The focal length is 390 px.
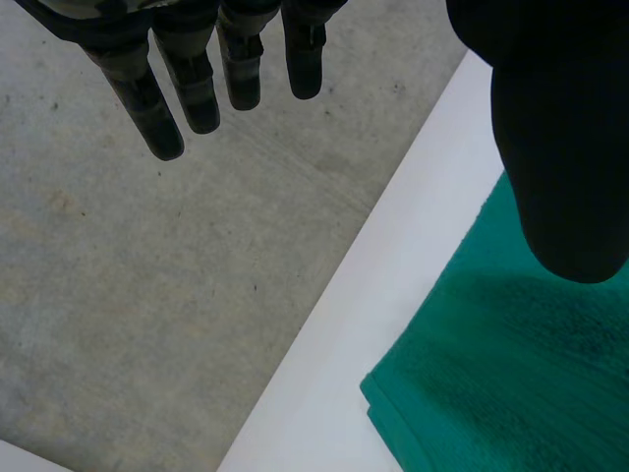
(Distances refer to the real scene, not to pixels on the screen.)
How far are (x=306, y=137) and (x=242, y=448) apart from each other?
0.487 metres

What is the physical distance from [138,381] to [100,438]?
0.098 meters

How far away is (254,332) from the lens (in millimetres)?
621

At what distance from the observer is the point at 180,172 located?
594 millimetres

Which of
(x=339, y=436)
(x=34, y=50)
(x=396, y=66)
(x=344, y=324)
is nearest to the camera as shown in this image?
(x=339, y=436)

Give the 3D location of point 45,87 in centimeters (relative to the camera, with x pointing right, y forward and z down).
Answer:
(-38.9, 55.2, -22.0)

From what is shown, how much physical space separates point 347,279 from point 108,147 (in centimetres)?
40.5

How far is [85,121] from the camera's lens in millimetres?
564

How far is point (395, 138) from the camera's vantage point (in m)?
0.673

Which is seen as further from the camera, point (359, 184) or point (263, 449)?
point (359, 184)

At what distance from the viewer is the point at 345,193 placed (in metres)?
0.654

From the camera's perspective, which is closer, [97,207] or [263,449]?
[263,449]

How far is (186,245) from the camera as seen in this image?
0.597 meters

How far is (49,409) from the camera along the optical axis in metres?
0.557

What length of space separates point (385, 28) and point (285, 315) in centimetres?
52.2

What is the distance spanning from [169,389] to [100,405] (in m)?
0.099

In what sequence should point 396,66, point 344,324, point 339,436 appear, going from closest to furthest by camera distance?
point 339,436 < point 344,324 < point 396,66

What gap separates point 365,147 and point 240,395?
0.459m

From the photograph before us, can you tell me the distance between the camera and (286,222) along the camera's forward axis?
2.073 ft

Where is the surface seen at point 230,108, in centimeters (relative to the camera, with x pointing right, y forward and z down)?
(-13.5, 61.0, -20.7)

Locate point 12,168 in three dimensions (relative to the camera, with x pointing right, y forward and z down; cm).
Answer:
(-43.1, 54.3, -10.1)

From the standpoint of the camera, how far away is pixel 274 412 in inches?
20.37

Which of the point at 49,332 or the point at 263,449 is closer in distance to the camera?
the point at 263,449
